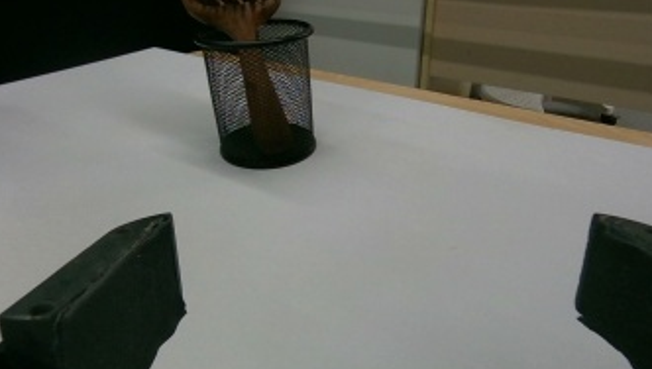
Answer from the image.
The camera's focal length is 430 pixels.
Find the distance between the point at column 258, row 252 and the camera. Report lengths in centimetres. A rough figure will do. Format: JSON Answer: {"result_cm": 26}
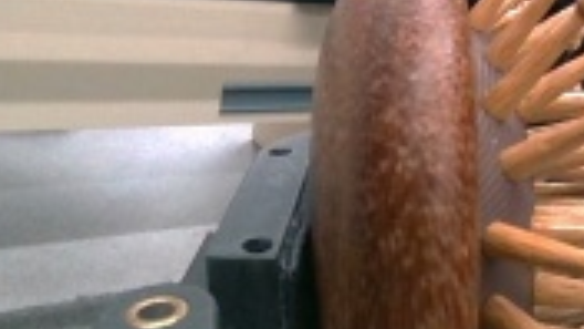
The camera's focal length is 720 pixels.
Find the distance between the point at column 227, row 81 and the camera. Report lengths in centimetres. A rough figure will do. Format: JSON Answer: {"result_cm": 145}
